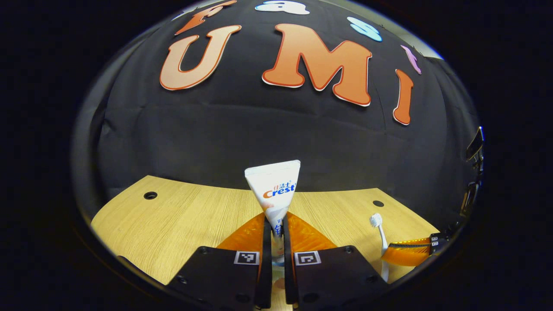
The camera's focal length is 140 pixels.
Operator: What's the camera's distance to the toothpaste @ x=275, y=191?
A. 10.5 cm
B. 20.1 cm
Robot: A
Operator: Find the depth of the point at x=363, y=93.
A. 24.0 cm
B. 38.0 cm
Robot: B
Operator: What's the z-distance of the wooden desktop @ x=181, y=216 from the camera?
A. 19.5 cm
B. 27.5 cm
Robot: B
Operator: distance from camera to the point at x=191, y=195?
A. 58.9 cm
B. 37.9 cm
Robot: B
